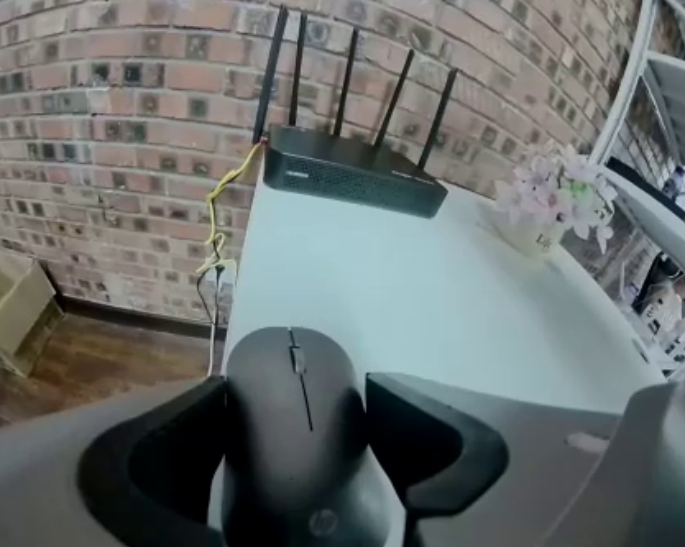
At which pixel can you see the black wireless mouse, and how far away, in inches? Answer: column 298, row 454, 3.5 inches
